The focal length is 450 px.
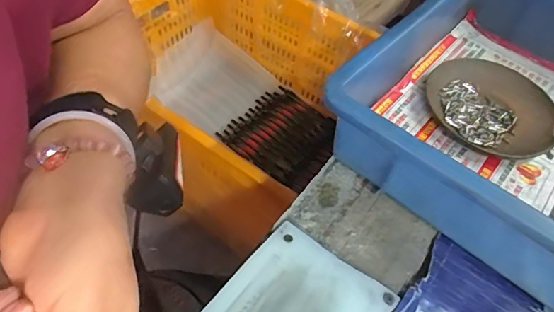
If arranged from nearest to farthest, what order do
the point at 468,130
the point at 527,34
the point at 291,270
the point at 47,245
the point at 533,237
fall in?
1. the point at 47,245
2. the point at 533,237
3. the point at 291,270
4. the point at 468,130
5. the point at 527,34

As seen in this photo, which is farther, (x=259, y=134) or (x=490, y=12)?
(x=259, y=134)

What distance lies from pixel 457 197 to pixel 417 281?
0.066m

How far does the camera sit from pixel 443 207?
0.310 metres

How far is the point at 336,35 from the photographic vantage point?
716 millimetres

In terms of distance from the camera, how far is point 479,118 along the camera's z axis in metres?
0.400

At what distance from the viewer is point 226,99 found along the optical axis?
35.04 inches

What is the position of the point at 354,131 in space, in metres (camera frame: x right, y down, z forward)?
(0.055, -0.018, 0.314)

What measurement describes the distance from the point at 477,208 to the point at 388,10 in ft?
2.713

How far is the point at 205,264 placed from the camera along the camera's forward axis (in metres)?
0.764

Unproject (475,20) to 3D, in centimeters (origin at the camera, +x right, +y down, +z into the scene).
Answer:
(22.1, -15.2, 48.9)

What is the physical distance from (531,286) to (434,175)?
105 mm

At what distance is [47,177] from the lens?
0.239 meters

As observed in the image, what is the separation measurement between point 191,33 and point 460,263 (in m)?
0.733

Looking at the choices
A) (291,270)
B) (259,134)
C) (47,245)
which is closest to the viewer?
(47,245)

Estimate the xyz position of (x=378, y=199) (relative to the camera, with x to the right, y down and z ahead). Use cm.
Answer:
(7.9, 3.3, 35.3)

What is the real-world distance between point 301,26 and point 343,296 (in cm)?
56.8

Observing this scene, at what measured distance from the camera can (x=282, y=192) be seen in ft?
1.727

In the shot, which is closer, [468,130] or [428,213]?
[428,213]

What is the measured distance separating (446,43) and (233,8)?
475mm

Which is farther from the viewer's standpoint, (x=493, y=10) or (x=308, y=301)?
(x=493, y=10)

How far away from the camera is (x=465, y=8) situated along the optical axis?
48.2cm

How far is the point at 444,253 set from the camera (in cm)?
33.0
